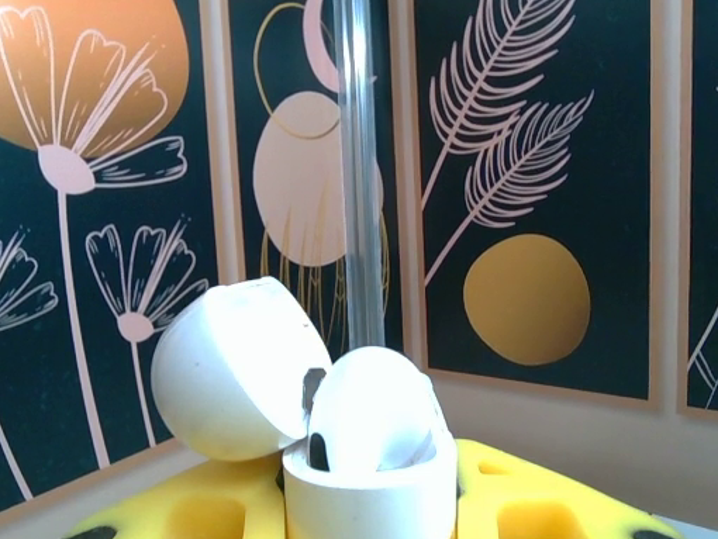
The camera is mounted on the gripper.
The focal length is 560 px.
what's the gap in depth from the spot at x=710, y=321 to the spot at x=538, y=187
by 9.7 cm
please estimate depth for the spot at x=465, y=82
76.3 cm or so.
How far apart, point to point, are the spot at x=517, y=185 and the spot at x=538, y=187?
Looks like 2.9 cm.
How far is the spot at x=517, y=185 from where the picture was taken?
The depth is 74.0 cm.
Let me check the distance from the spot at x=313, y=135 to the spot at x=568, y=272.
I get 40.0 cm.
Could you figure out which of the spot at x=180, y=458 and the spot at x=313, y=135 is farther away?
My answer is the spot at x=313, y=135.
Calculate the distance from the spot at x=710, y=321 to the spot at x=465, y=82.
43.0 cm or so.
